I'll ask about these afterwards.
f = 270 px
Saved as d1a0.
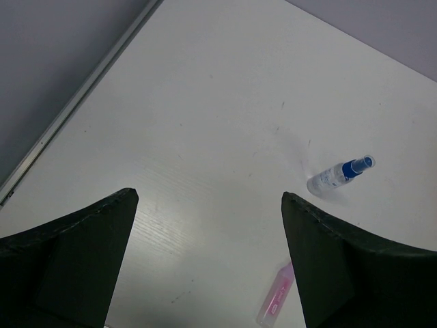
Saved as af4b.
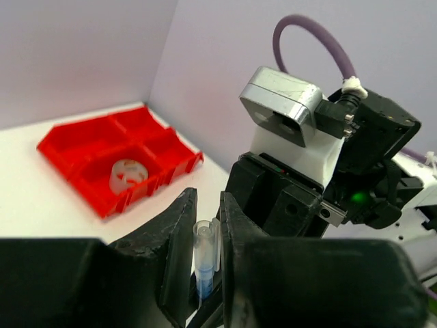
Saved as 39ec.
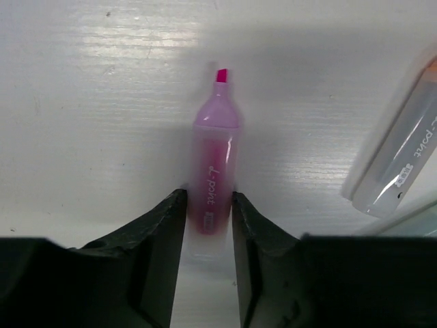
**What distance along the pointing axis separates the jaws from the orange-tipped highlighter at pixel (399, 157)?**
0.8 cm

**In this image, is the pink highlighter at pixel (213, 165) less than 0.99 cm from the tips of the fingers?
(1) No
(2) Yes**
1

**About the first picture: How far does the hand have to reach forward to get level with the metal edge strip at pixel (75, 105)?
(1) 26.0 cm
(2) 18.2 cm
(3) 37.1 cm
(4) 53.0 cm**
1

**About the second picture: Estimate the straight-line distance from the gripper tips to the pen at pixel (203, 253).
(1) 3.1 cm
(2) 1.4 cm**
1

